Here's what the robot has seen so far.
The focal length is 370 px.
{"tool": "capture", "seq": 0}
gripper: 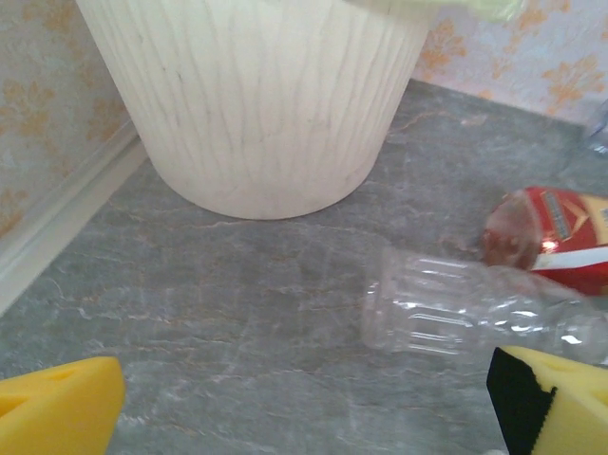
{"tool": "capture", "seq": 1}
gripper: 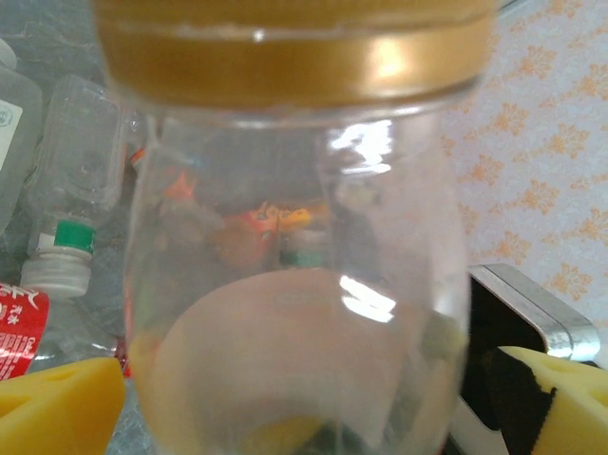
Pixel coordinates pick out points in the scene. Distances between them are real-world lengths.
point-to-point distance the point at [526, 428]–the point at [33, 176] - 11.5 inches
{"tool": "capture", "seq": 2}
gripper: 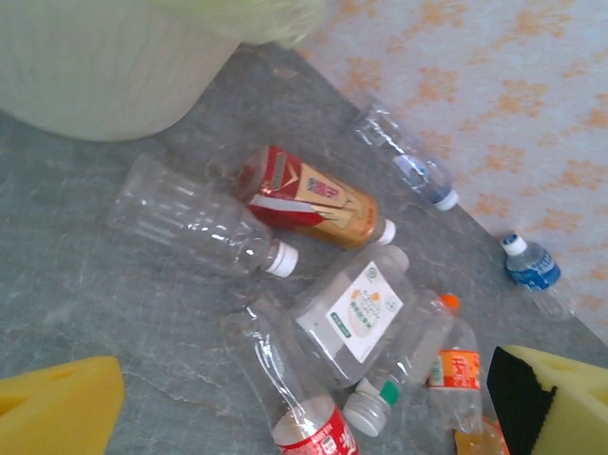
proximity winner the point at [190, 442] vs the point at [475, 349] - the point at [190, 442]
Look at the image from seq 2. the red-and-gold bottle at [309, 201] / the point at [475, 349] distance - 11.0 inches
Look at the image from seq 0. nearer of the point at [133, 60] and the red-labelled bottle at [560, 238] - the point at [133, 60]
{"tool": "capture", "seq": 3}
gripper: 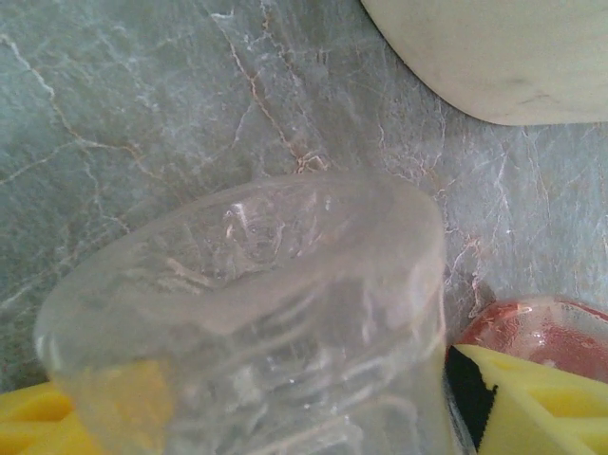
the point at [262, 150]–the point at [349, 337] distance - 2.3 inches
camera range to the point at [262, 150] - 4.0 inches
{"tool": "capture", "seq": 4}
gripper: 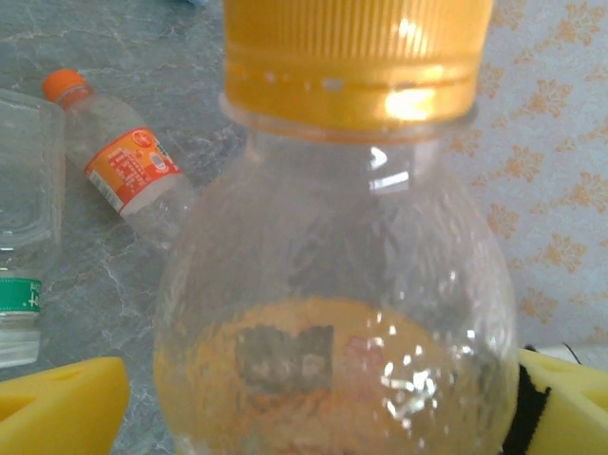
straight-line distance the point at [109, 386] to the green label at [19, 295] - 6.4 inches
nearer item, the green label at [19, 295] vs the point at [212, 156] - the green label at [19, 295]
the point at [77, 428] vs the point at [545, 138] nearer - the point at [77, 428]
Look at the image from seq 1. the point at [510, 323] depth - 4.7 inches
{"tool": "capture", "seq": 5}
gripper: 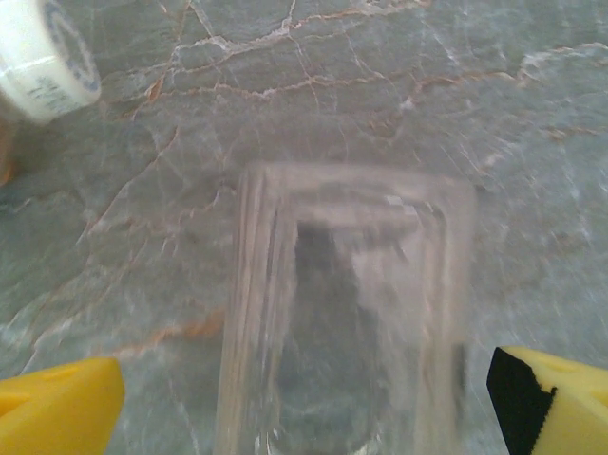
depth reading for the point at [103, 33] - 5.5 inches
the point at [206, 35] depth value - 5.6 inches
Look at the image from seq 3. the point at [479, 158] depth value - 6.0 inches
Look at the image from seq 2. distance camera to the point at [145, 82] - 9.6 inches
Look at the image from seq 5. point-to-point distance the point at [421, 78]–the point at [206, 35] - 3.3 inches
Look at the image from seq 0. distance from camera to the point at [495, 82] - 16.2 inches
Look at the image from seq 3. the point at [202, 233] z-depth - 3.7 inches
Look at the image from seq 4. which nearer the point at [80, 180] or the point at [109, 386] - the point at [109, 386]
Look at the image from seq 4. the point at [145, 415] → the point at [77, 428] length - 8.8 inches
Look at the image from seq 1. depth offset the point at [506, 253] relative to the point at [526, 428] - 21.7 inches
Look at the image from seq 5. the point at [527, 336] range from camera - 5.3 inches
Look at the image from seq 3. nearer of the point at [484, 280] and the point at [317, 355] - the point at [317, 355]
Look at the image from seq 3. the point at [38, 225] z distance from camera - 3.0 inches
